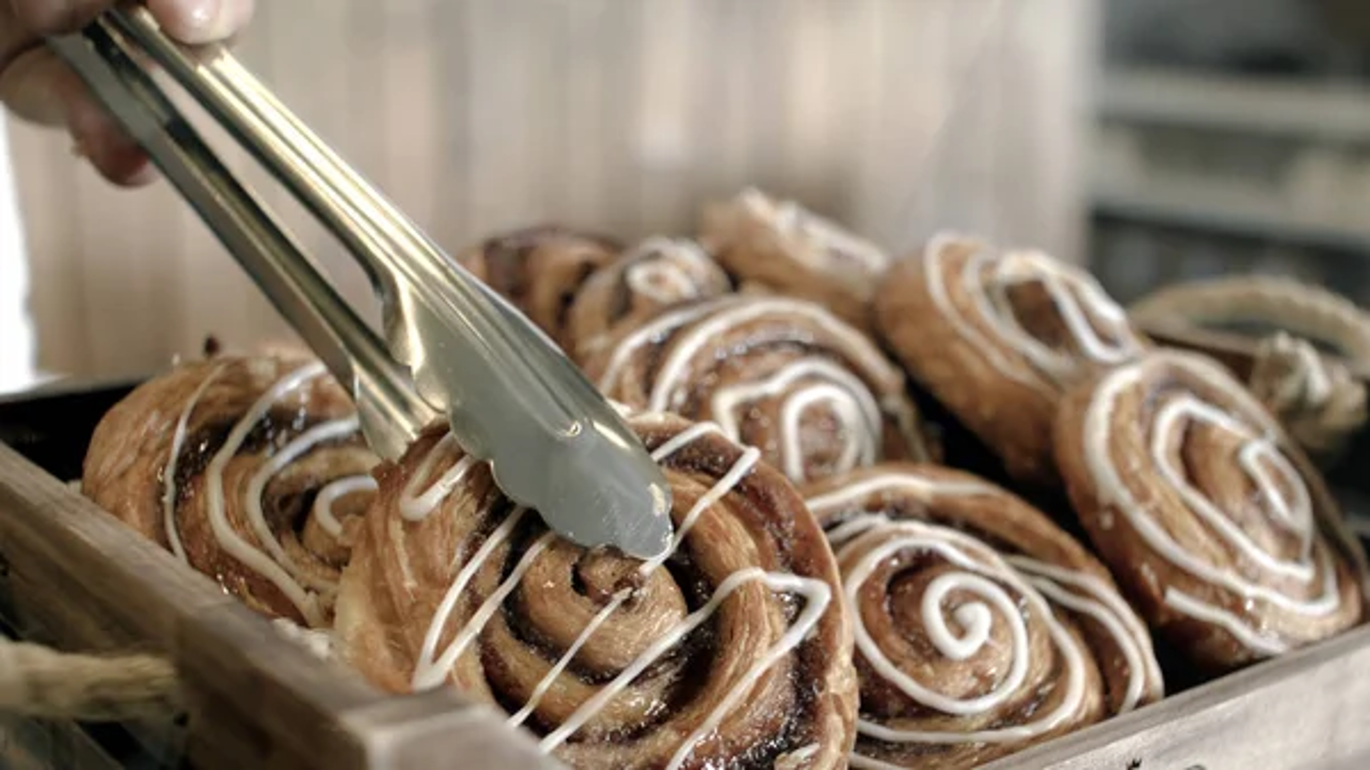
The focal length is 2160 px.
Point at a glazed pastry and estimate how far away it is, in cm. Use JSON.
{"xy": [768, 382], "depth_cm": 67.7}
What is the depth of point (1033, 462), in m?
0.700
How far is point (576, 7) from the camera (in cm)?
98.6
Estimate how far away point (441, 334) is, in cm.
52.2
